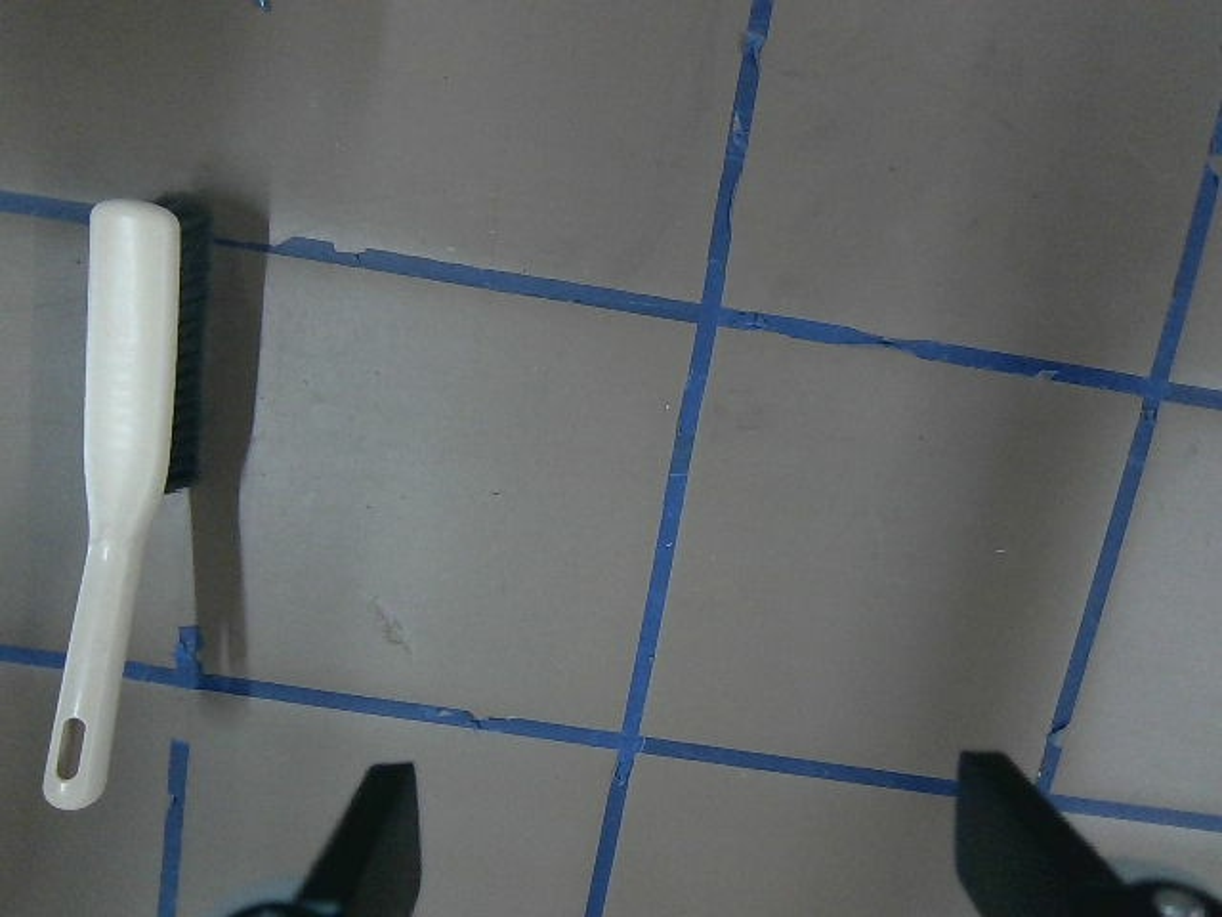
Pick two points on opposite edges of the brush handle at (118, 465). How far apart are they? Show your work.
True size ~ 27.8 cm
Opposite edges: (91, 804), (140, 204)
Size in the image = sqrt((140 - 91)**2 + (804 - 204)**2) = 602 px
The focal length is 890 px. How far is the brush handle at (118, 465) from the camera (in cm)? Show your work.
Distance from the camera = focal length * true size / size in the image = 890 * 27.8 / 602 = 41.1 cm
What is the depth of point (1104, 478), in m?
0.469
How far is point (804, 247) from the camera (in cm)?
44.3
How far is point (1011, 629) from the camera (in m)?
0.486
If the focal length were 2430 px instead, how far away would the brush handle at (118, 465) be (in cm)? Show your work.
Distance from the camera = focal length * true size / size in the image = 2430 * 27.8 / 602 = 112.2 cm
